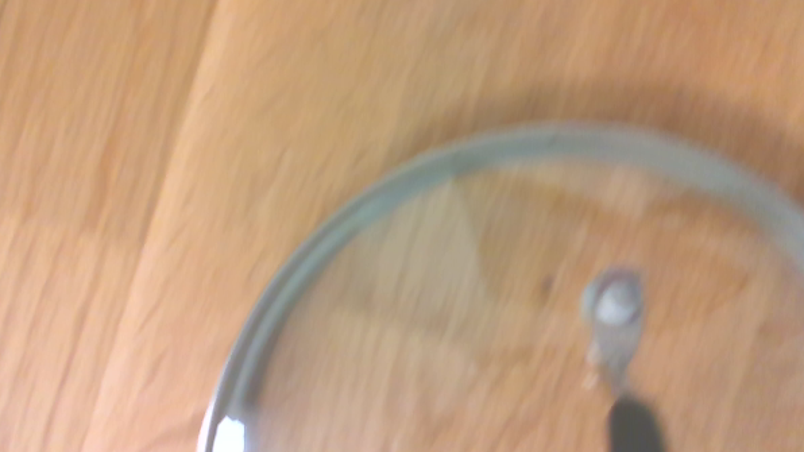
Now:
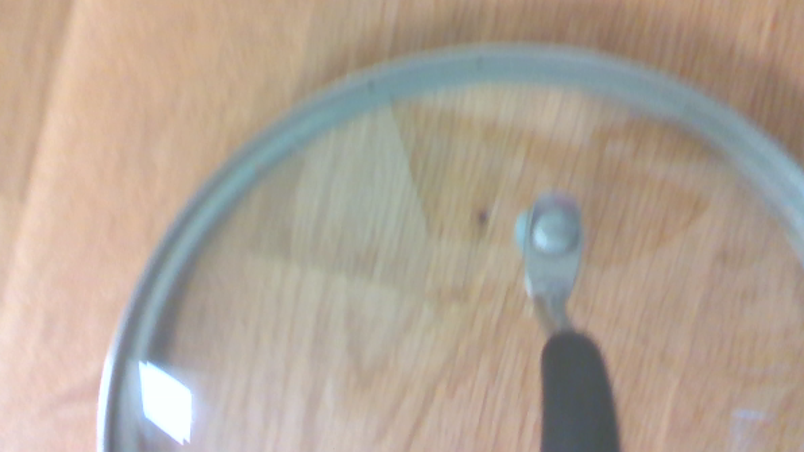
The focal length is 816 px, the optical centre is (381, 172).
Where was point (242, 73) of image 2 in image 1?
[338, 142]
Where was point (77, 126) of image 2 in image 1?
[192, 184]
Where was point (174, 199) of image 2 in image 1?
[273, 251]
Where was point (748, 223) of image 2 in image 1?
[792, 296]
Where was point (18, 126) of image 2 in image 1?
[140, 182]
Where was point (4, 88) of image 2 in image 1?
[131, 148]
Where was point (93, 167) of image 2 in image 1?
[203, 221]
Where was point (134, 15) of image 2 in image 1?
[247, 89]
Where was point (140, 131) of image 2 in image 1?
[246, 190]
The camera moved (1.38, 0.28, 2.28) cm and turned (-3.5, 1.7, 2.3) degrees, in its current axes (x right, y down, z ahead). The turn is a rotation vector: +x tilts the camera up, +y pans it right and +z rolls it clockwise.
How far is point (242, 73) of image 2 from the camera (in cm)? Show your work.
Match in image 1: (338, 142)
Lens distortion: small
Corrected for the turn = (338, 142) rotated by (3.5, -1.7, -2.3) degrees = (311, 94)
Parallax in x = 311 − 242 = 69 px
Pixels from centre = 311 − 381 = -70 px
Depth = (focal length × move right − pixels from centre × move ahead) / parallax = (816 × 1.38 − (-70) × 2.28) / 69 = (1126.08 − (-159.6)) / 69 = 1285.68 / 69 = 18.6 cm
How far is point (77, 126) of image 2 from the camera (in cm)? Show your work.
Match in image 1: (192, 184)
Lens distortion: small
Corrected for the turn = (192, 184) rotated by (3.5, -1.7, -2.3) degrees = (166, 142)
Parallax in x = 166 − 77 = 89 px
Pixels from centre = 166 − 381 = -215 px
Depth = (focal length × move right − pixels from centre × move ahead) / parallax = (816 × 1.38 − (-215) × 2.28) / 89 = (1126.08 − (-490.2)) / 89 = 1616.28 / 89 = 18.2 cm
